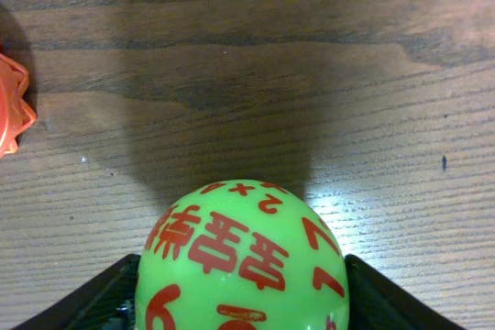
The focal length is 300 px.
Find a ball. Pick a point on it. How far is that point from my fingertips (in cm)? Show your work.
Where the fingertips would meet: at (234, 271), depth: about 9.5 cm
Ball: at (244, 271), depth: about 6.7 cm
Ahead = object depth - fingertip depth = 6.7 - 9.5 = -2.8 cm
Right of the fingertips: about 0.3 cm
Down from the fingertips: about -1.0 cm
Distance = sqrt(ahead^2 + right^2 + down^2) = sqrt((-2.8)^2 + 0.3^2 + (-1.0)^2) = 3.0 cm
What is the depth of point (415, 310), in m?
0.06
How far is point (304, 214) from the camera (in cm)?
8.2
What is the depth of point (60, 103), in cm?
11.3
